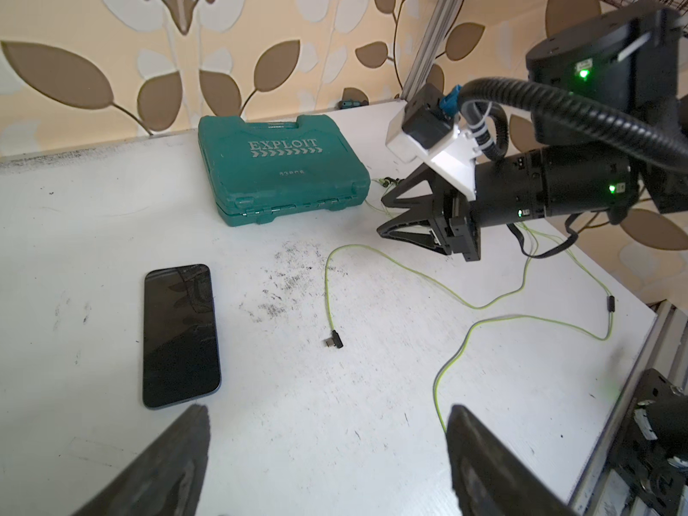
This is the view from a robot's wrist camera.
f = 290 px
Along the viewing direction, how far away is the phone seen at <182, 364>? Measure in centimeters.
The z-distance from the camera to the phone seen at <182, 364> is 29.6 cm.
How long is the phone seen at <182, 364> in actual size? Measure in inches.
The overall length of the phone seen at <182, 364> works out to 5.6 in.
